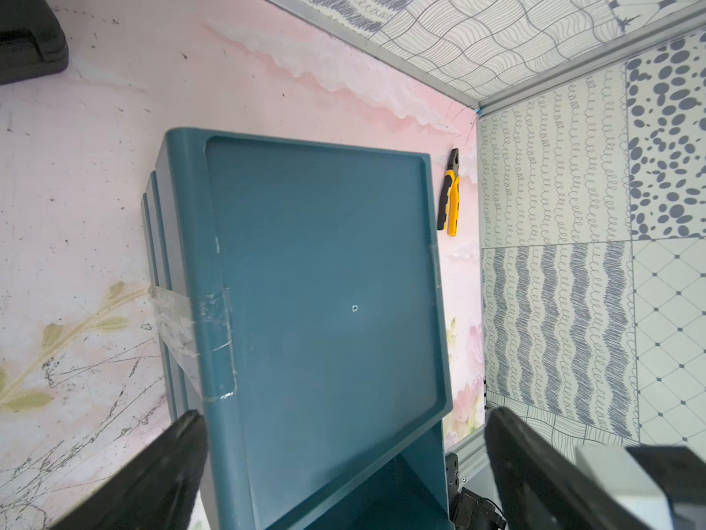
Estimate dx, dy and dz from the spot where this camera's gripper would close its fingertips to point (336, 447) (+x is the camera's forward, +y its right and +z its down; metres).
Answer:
(0.088, -0.008, 0.056)

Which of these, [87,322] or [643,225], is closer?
[87,322]

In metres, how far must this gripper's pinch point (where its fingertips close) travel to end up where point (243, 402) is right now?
0.076

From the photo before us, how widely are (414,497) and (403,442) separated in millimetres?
131

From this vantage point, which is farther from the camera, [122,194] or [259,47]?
[259,47]

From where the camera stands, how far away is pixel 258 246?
153 mm

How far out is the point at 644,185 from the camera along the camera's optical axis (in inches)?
21.76

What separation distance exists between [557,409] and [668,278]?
32.8 cm

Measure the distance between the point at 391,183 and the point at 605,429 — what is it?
72.0cm

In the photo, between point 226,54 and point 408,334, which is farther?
point 226,54

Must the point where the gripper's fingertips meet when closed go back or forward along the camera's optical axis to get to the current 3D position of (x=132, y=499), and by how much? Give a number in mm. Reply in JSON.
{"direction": "back", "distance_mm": 33}

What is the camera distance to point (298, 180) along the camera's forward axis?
16.6 cm

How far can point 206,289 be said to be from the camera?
0.135m

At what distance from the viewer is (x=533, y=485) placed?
0.078 metres

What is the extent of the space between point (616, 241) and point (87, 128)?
0.830m

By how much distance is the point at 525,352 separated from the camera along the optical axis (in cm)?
72.4

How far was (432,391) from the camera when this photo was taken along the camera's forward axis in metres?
0.246

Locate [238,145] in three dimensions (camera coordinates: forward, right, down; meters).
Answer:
(0.145, -0.057, -0.055)

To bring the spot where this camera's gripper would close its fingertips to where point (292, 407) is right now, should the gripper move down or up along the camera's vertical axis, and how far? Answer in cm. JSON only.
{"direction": "down", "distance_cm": 2.5}

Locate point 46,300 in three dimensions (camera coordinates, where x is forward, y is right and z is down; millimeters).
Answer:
(259, -273, 29)

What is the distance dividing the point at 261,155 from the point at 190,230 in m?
0.051

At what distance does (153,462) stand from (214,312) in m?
0.071

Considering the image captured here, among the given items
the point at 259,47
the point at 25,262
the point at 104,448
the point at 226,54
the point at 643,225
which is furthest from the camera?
the point at 643,225

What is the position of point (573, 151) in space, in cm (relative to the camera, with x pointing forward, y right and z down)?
(63.7, 46.9, -22.7)

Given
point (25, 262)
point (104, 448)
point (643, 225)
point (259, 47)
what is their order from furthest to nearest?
point (643, 225) > point (259, 47) > point (104, 448) > point (25, 262)

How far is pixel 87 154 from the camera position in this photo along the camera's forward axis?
27.5 centimetres

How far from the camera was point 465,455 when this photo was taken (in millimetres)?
667
